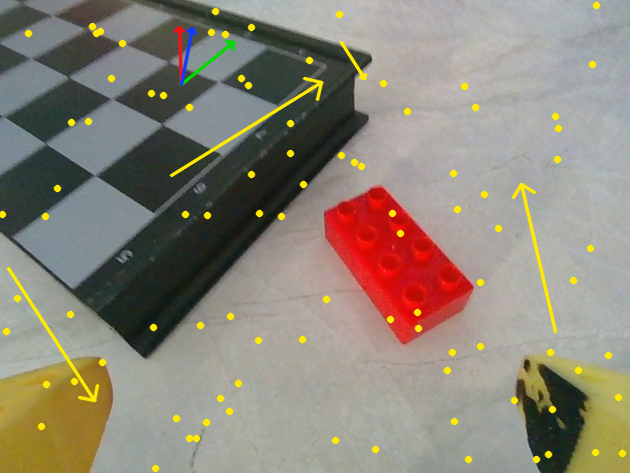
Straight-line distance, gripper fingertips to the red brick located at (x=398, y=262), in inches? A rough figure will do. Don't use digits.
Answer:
three inches
